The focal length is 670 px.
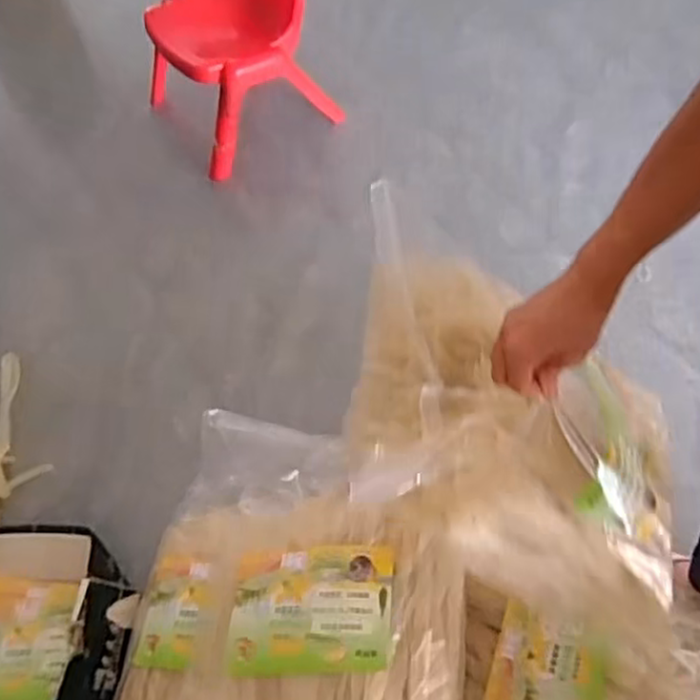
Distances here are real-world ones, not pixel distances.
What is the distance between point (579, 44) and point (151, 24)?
1.206 metres

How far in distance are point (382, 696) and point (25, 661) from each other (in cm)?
56.1

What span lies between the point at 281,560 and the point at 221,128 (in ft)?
3.153

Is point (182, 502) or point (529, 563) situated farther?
point (182, 502)

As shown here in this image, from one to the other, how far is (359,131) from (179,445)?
829mm

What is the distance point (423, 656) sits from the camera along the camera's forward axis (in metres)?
0.847

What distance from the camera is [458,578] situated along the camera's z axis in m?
0.895

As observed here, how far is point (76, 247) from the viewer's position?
4.948 ft

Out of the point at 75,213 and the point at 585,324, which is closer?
the point at 585,324

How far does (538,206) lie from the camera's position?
143.5cm

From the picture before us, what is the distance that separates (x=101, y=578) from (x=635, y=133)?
4.632ft

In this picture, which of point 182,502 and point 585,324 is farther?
point 182,502

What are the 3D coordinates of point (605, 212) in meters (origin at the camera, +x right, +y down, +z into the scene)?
(0.557, -0.304, 1.380)

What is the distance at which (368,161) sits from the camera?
1593mm

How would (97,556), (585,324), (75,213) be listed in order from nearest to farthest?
(585,324) < (97,556) < (75,213)

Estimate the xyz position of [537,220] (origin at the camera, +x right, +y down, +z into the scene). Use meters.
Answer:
(0.413, -0.288, 1.405)

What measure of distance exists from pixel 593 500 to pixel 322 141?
114.3cm

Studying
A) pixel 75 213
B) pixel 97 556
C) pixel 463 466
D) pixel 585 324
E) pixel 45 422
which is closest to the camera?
pixel 585 324

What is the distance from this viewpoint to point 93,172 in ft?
4.825

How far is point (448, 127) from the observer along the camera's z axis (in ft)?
5.437

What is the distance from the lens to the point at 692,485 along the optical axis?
1131mm

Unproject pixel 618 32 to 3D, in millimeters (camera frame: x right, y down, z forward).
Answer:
(834, -985, 1882)

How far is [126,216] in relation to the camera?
1515 mm
